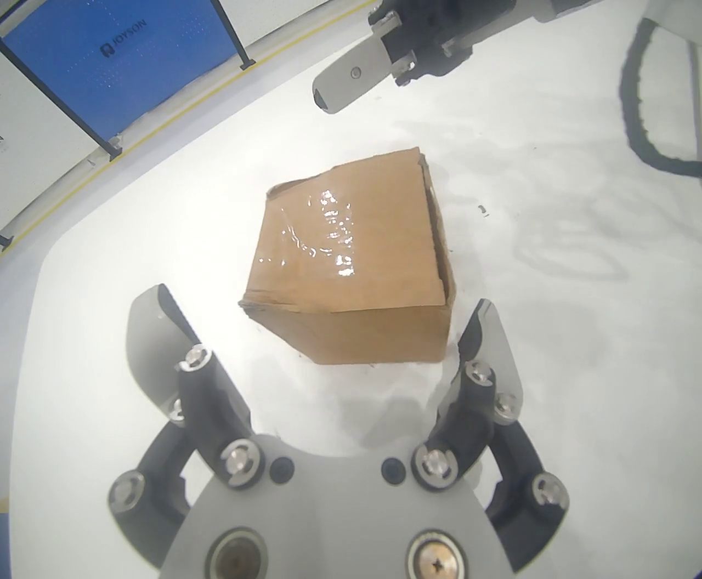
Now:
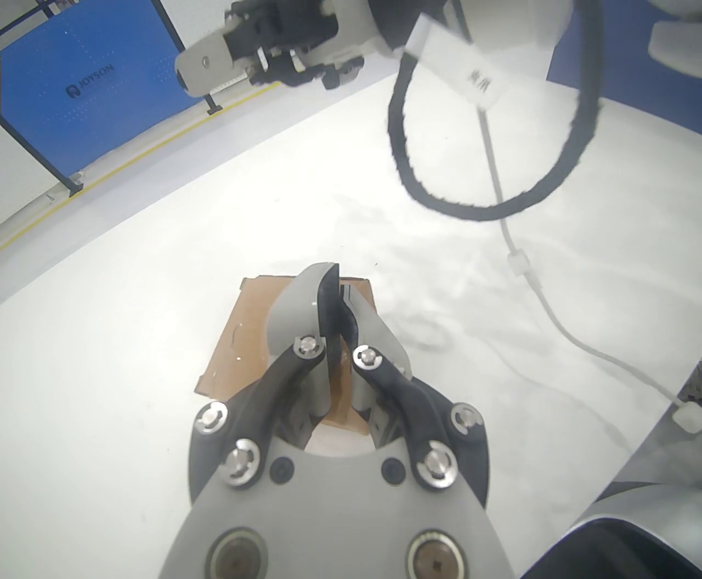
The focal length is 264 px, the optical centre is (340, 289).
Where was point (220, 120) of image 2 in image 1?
[254, 75]
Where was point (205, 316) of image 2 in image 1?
hidden
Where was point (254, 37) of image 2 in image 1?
moved
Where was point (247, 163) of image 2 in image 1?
hidden
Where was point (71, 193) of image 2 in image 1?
[111, 157]
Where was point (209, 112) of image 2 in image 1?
[242, 67]
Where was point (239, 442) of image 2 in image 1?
on the gripper
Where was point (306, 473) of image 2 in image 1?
on the gripper
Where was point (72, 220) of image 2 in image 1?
[114, 183]
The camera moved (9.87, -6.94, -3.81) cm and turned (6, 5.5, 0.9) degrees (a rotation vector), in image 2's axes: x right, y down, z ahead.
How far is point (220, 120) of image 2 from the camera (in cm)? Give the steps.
Match in image 1: (254, 75)
Lens distortion: too large to triangulate
Depth ≈ 233.1 cm
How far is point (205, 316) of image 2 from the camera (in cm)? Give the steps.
Match in image 1: hidden, so can't triangulate
Depth ≈ 28.0 cm
